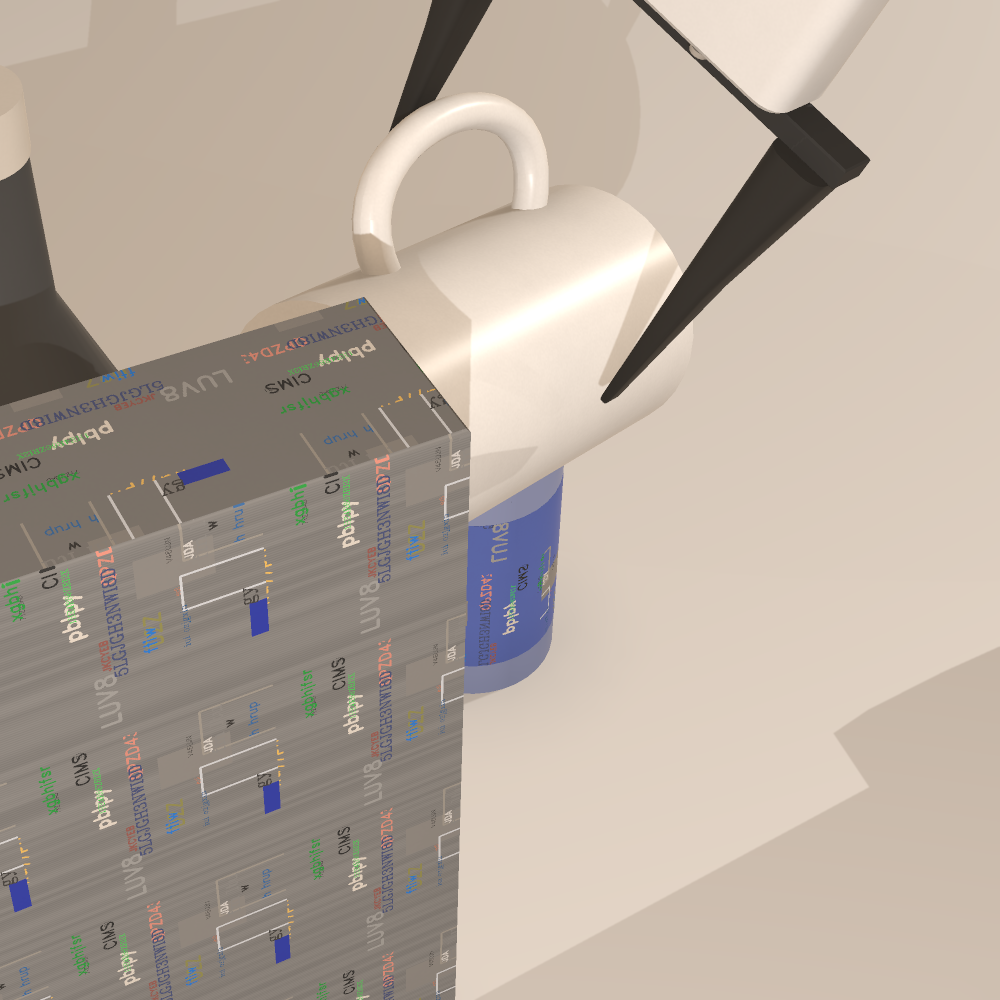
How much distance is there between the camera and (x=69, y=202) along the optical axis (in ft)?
3.229

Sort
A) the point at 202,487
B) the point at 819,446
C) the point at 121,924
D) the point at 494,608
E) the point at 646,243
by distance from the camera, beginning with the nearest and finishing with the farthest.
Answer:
the point at 202,487
the point at 121,924
the point at 646,243
the point at 494,608
the point at 819,446

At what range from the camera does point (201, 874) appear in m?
0.488

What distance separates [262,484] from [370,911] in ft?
0.505

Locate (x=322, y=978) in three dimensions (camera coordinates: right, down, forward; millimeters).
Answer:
(-46, 123, 541)

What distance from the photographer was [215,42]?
109.0 cm

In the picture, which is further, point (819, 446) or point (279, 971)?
point (819, 446)

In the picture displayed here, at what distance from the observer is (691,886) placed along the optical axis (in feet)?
2.329

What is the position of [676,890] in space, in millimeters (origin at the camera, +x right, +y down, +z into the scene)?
(59, 132, 709)

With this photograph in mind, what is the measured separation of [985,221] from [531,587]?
0.371m

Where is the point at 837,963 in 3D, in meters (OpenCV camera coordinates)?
(0.111, 0.152, 0.689)

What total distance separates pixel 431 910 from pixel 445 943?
18mm

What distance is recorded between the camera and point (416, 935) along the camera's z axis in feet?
1.804

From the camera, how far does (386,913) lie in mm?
536

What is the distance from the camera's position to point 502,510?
2.324 feet

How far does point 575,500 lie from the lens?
847 millimetres

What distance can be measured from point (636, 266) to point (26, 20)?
2.052 ft

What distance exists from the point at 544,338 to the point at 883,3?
12.7 cm

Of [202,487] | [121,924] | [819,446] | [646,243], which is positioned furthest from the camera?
[819,446]

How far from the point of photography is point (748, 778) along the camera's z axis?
74.5 cm

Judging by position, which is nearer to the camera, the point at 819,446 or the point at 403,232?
the point at 819,446
